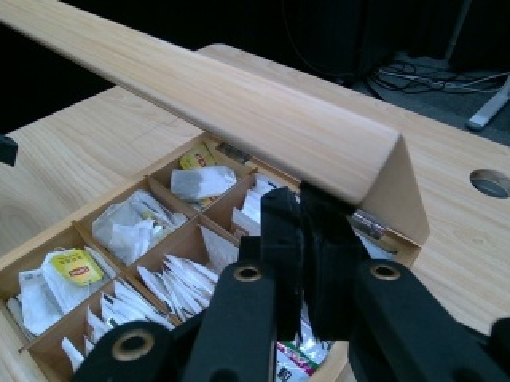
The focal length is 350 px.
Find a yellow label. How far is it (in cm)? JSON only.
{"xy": [75, 265], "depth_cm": 25.4}
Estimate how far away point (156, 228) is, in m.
0.267
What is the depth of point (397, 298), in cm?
6.2
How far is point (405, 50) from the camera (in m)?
2.200
